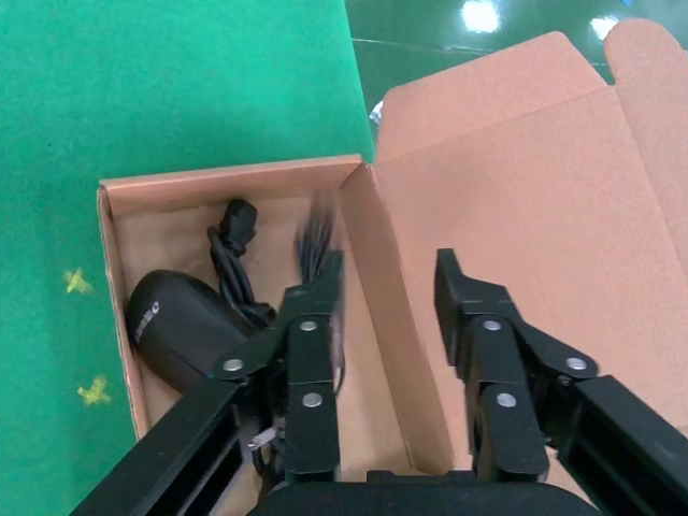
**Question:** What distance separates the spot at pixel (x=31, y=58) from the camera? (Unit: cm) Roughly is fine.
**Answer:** 33 cm

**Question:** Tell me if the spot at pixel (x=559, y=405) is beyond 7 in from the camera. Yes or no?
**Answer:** no

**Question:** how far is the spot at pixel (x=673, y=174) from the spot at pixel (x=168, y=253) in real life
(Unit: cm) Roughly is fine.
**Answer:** 33 cm

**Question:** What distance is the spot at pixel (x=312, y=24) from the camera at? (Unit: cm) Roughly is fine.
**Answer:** 45 cm

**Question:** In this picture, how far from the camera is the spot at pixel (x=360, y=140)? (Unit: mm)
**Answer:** 436 mm

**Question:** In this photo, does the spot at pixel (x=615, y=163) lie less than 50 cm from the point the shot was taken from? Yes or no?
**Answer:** yes

